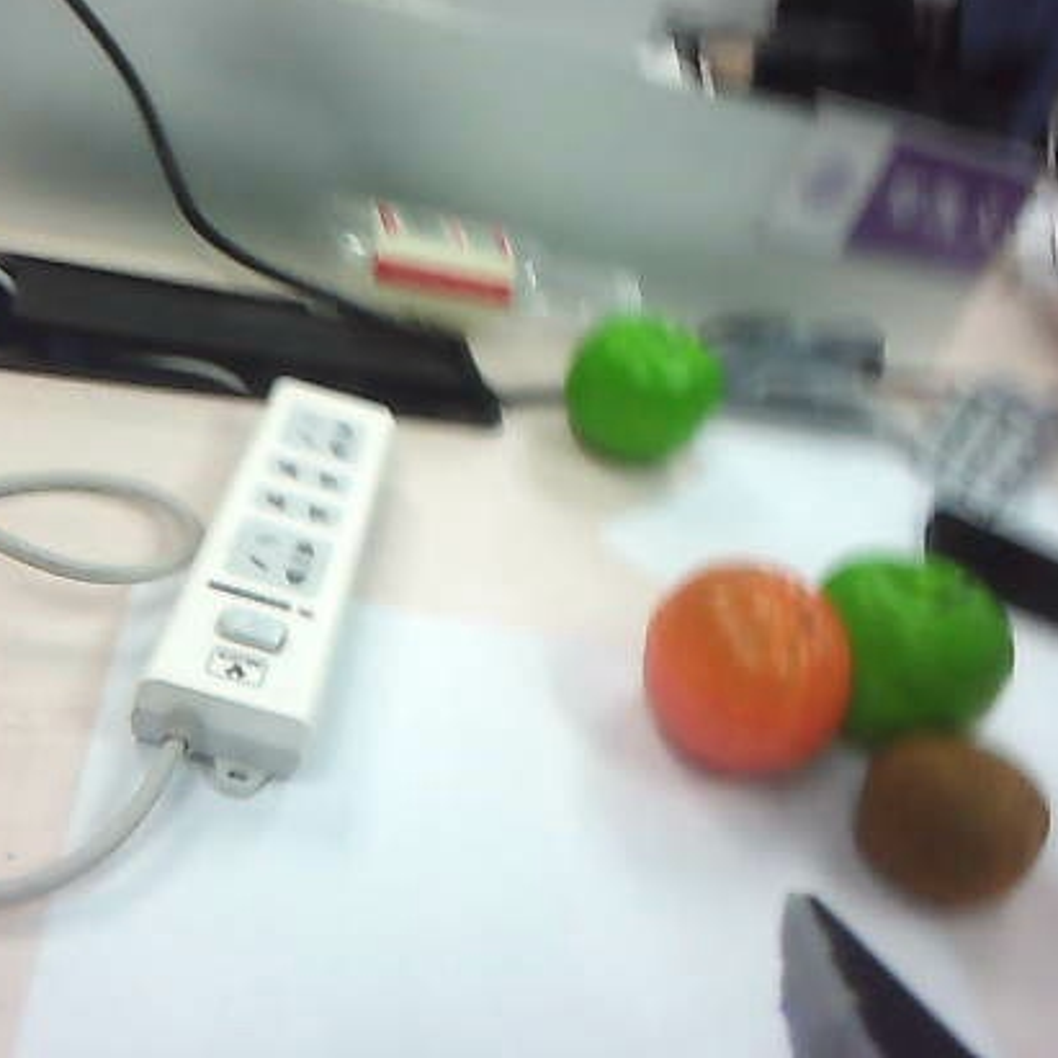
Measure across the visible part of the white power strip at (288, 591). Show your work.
Real span ≈ 5.4 cm
Opposite edges: (198, 553), (341, 613)
Apparent span = sqrt((341 - 198)^2 + (613 - 553)^2) = 155 px
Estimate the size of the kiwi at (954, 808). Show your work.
Real span ≈ 5.6 cm
Opposite edges: (915, 894), (982, 749)
Apparent span = sqrt((982 - 915)^2 + (894 - 749)^2) = 160 px
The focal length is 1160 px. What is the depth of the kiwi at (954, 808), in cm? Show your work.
Depth = focal length * real span / apparent span = 1160 * 5.6 / 160 = 40.6 cm
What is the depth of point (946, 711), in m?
0.443
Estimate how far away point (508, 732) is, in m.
0.429
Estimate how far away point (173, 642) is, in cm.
37.1
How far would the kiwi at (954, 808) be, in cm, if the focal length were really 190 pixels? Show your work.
Depth = focal length * real span / apparent span = 190 * 5.6 / 160 = 6.7 cm
